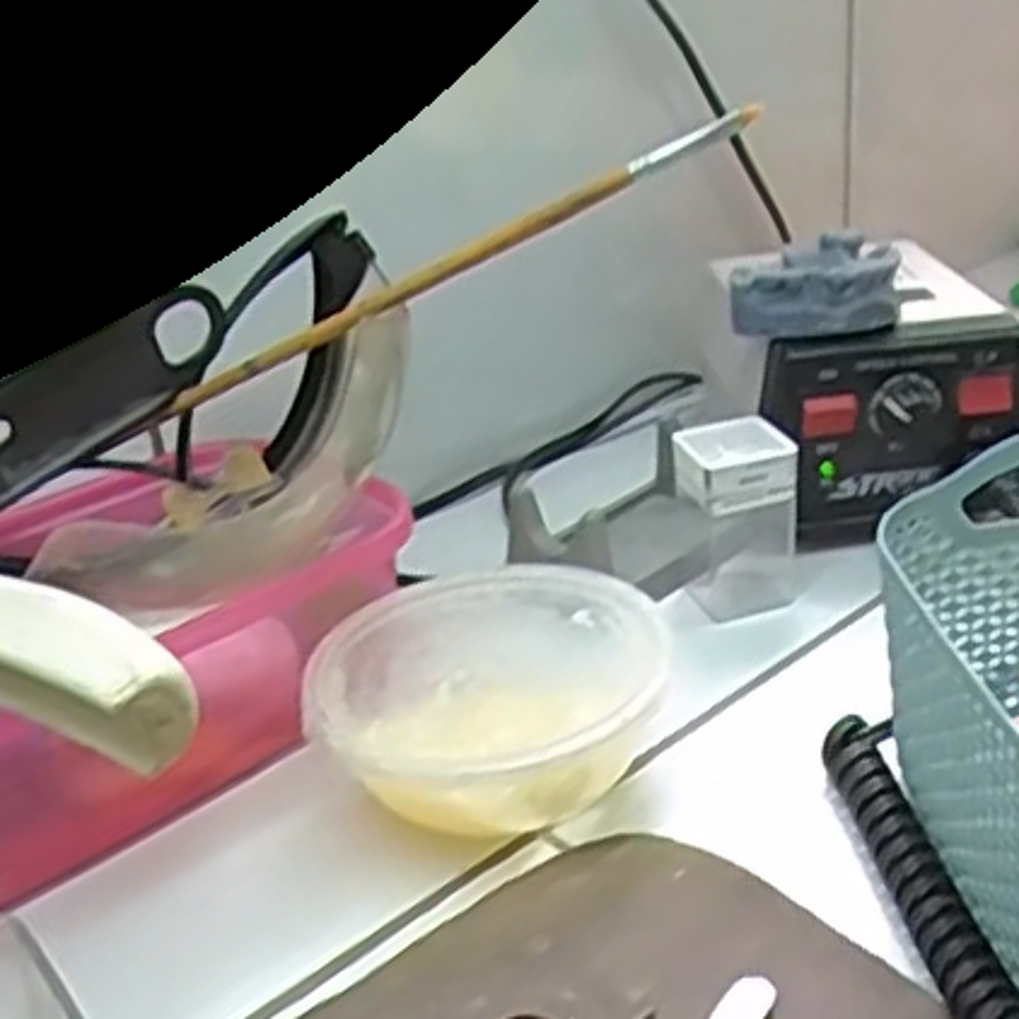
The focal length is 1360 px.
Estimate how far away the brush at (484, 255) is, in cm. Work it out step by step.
Opposite edges: (166, 412), (762, 109)
Physical span parallel to the image plane ≈ 20.5 cm
Span in the image = √((762 − 166)² + (412 − 109)²) = 669 px
Distance from the camera = focal length × physical span ÷ span in the image = 1360 × 20.5 ÷ 669 = 41.7 cm
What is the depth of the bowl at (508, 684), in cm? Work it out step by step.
Opposite edges: (301, 696), (663, 696)
Physical span parallel to the image plane ≈ 10.6 cm
Span in the image = 663 − 301 = 362 px
Distance from the camera = focal length × physical span ÷ span in the image = 1360 × 10.6 ÷ 362 = 39.8 cm
